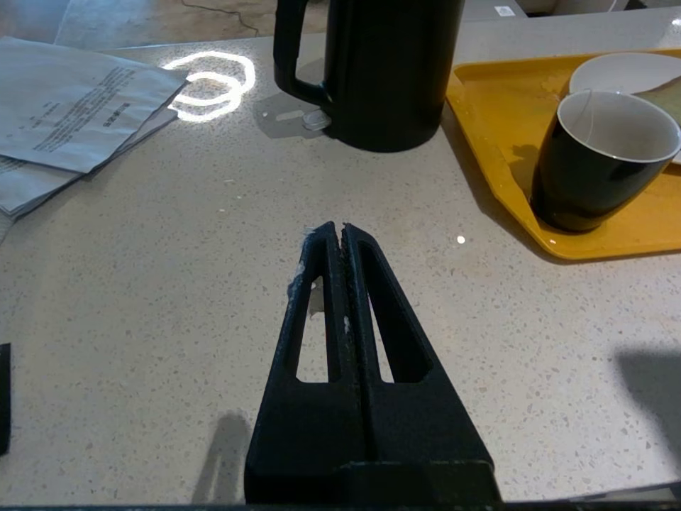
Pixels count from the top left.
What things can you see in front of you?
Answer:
Papers, a black jug, a cup, a plate and a tray.
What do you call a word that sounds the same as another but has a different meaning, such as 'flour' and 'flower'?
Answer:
Such a word is called a homophone.
Which sits in front relative to the camera, the point at [479, 89] or the point at [176, 260]? Tell me briefly.
Answer:
The point at [176, 260].
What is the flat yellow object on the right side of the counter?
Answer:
It is a tray.
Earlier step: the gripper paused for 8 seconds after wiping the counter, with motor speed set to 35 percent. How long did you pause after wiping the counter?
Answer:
I paused for 8 seconds.
If you measured from the camera, would the point at [32, 232] or the point at [198, 454] be closer? Answer in a sentence.
Answer:
I'd say the point at [198, 454].
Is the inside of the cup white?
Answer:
Yes, it's white.
